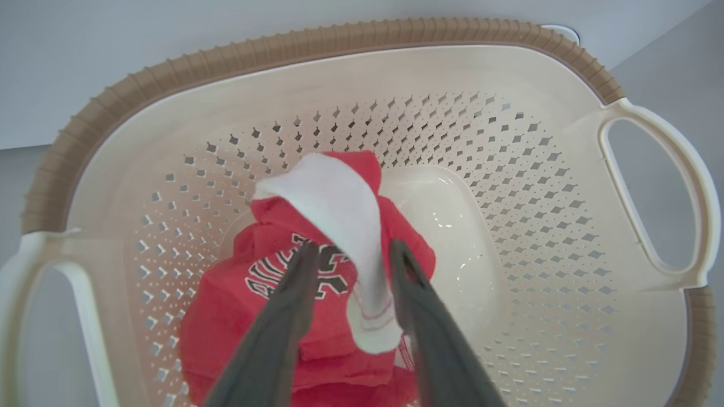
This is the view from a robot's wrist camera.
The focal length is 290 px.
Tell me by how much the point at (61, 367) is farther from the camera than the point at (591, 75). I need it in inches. 2.1 inches
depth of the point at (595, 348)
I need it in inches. 6.6 inches
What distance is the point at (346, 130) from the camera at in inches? 6.7 inches
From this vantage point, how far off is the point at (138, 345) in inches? 5.0 inches
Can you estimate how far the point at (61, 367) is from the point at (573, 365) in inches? 13.9 inches
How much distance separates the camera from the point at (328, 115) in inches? 6.0 inches
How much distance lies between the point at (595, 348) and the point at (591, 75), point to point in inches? 6.3 inches
